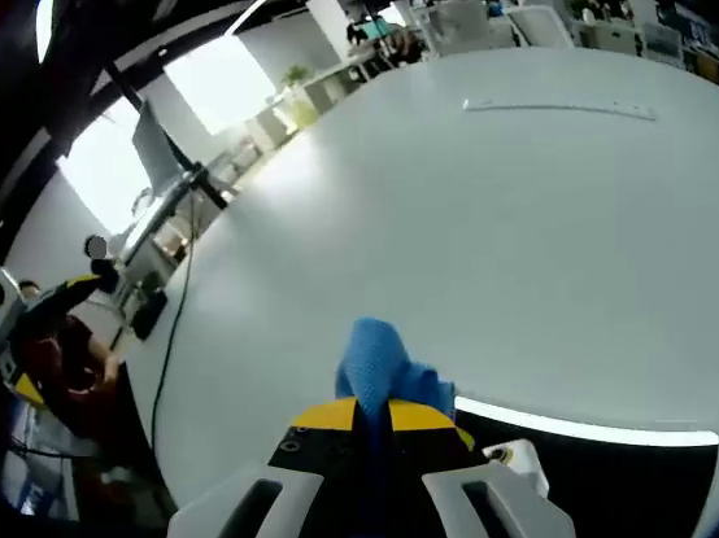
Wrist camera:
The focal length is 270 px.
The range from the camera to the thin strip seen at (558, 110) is 238 mm.
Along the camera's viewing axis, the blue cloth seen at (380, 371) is 109 mm out.
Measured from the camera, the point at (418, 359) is 147 mm away.
